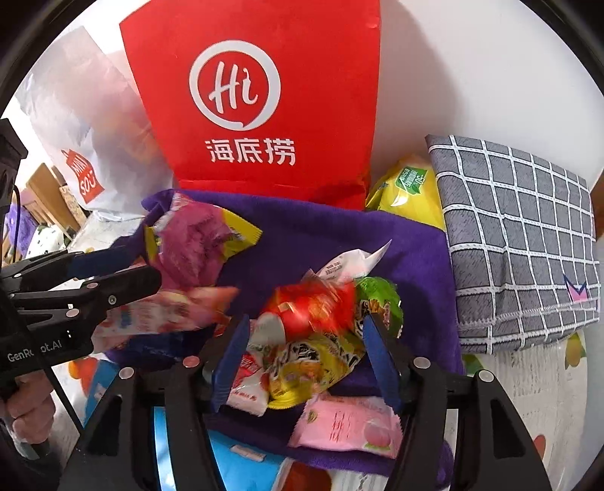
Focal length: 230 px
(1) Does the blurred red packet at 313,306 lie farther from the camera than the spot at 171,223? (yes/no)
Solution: No.
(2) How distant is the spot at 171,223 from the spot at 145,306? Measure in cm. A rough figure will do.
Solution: 8 centimetres.
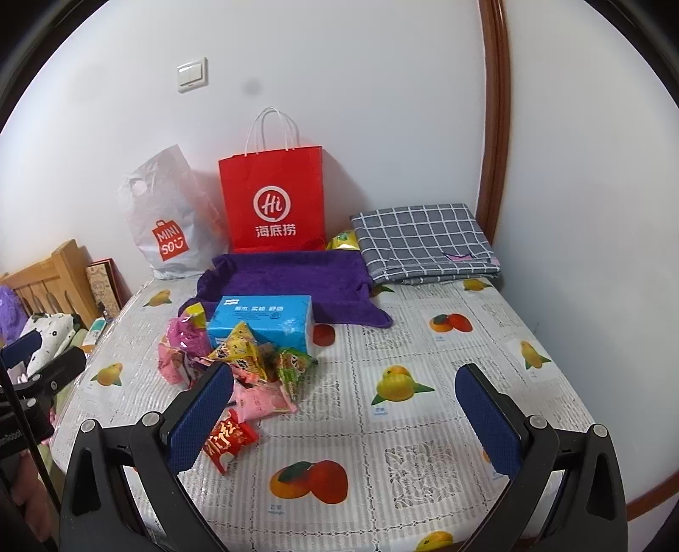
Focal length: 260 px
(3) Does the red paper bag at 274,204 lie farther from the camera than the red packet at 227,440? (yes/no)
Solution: Yes.
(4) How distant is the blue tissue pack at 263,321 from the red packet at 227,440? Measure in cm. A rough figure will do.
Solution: 18 centimetres.
